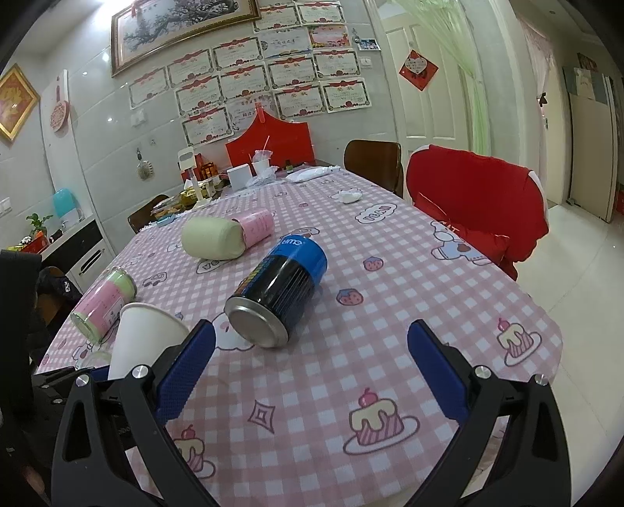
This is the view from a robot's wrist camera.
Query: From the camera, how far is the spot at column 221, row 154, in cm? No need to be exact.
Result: 121 centimeters
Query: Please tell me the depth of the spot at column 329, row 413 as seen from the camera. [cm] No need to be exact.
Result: 15 centimeters
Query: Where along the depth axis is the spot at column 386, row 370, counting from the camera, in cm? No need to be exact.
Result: 17 centimeters
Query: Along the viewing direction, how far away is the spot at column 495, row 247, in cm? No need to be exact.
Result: 39 centimeters
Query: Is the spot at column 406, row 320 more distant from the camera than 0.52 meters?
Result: no
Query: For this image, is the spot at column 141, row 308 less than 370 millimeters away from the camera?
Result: yes
